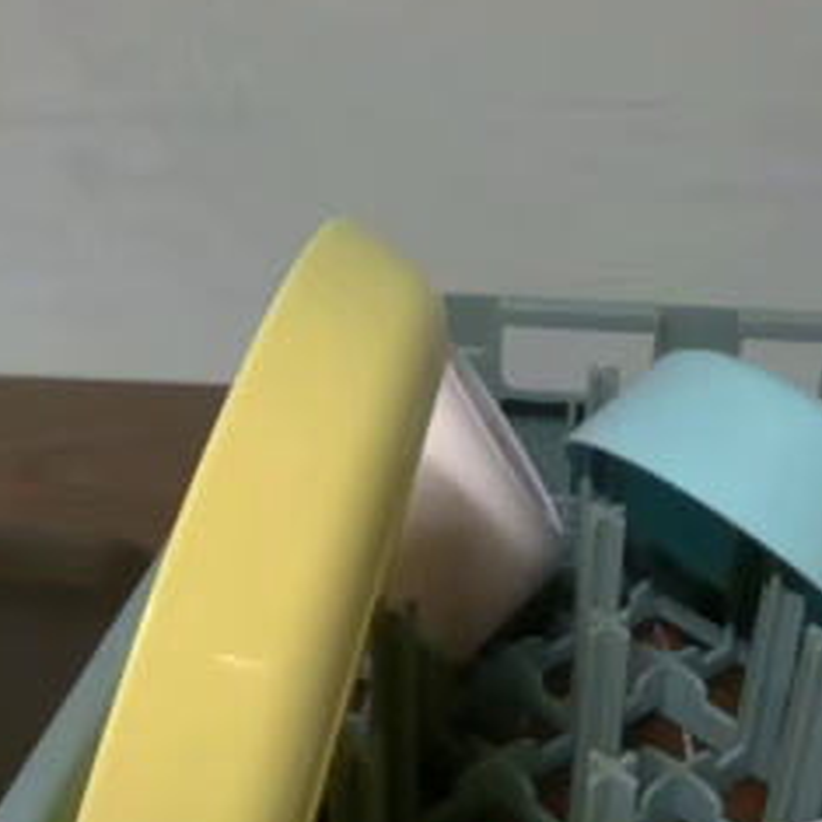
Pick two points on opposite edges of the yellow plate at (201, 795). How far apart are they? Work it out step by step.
Actual span ≈ 2.5 cm
Opposite edges: (122, 685), (331, 745)
Apparent span = sqrt((331 - 122)^2 + (745 - 685)^2) = 217 px
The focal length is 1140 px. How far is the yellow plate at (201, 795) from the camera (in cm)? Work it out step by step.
Depth = focal length * actual span / apparent span = 1140 * 2.5 / 217 = 13.1 cm
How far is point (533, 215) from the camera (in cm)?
57.0
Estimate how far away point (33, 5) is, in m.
0.531
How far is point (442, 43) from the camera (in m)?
0.531
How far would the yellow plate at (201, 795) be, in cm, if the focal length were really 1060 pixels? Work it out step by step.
Depth = focal length * actual span / apparent span = 1060 * 2.5 / 217 = 12.2 cm
